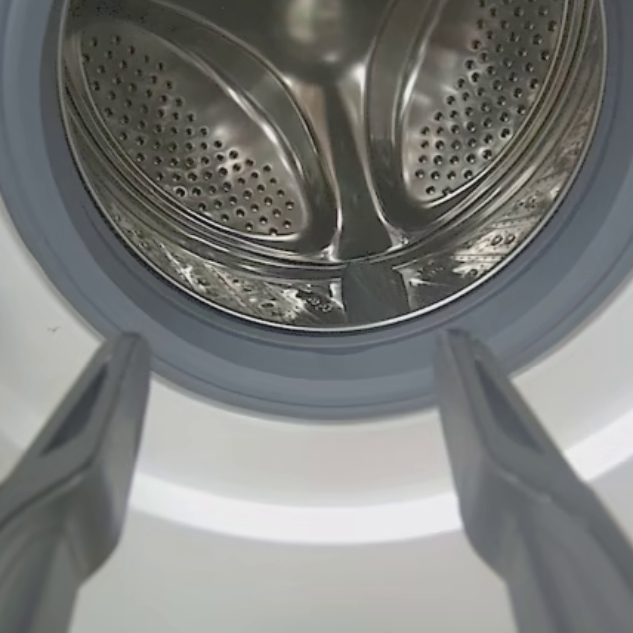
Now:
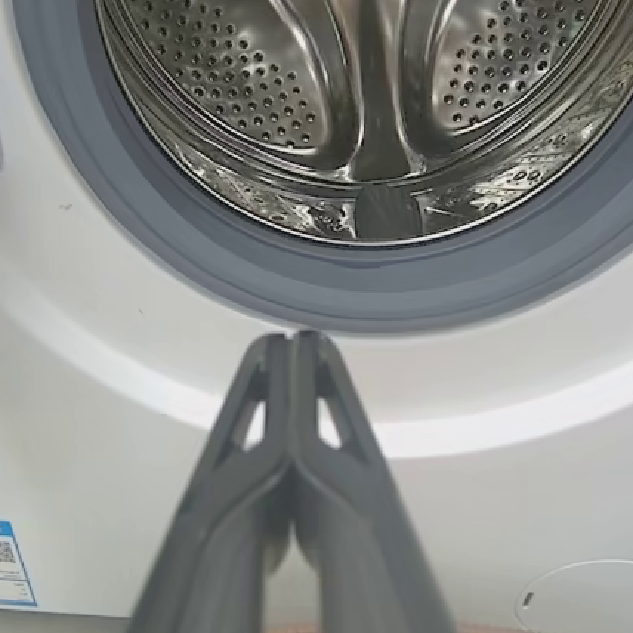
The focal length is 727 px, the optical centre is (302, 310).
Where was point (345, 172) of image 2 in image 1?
[329, 252]
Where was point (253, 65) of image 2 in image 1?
[229, 162]
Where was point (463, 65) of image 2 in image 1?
[429, 141]
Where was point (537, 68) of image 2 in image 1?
[501, 136]
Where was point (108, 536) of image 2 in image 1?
out of view
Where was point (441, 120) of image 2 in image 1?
[415, 194]
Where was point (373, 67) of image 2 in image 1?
[343, 151]
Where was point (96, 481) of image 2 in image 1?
[107, 592]
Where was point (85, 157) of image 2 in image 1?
[66, 283]
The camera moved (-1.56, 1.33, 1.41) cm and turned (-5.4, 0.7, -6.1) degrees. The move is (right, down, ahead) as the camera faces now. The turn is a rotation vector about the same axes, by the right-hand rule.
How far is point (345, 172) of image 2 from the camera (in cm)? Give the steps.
Match in image 1: (329, 252)
Lens distortion: small
Without the rotation = (329, 252) rotated by (5.4, -0.7, 6.1) degrees = (330, 185)
Shift in x = 330 - 345 = -15 px
Pixels from centre = 330 - 302 = 28 px
Depth = (focal length · move right - pixels from centre · move ahead) / shift = (727 · (-1.56) - 28 · 1.41) / (-15) = (-1134.12 - 39.48) / (-15) = -1173.6 / (-15) = 78.2 cm
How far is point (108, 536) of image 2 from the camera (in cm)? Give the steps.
Match in image 1: out of view, so can't triangulate
Depth ≈ 50.9 cm
